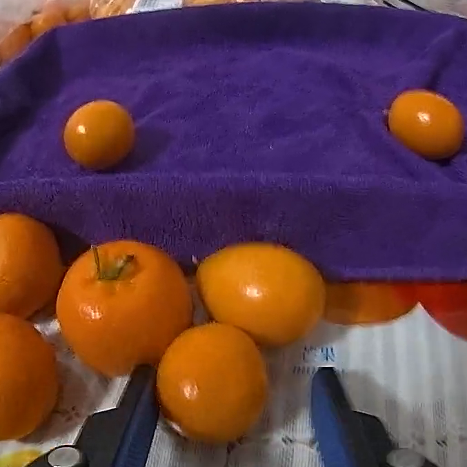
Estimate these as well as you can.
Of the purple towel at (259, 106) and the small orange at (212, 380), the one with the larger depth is the purple towel.
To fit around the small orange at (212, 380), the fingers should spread 3.0 cm.
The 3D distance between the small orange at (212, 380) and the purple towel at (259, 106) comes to 16.7 cm.
